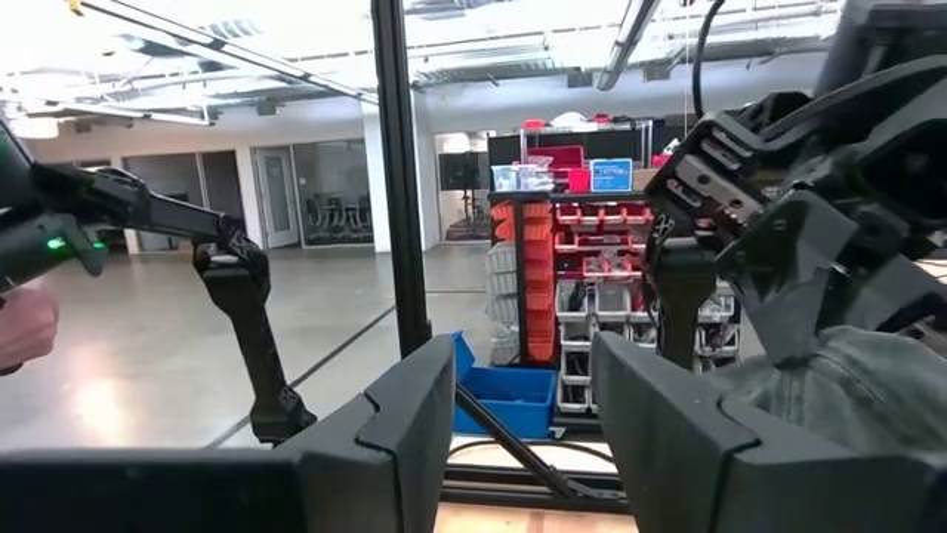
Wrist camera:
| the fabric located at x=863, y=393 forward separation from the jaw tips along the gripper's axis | 4.8 centimeters |
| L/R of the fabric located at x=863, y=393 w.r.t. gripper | right |
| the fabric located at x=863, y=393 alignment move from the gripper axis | right by 12.8 centimeters, then down by 4.5 centimeters |
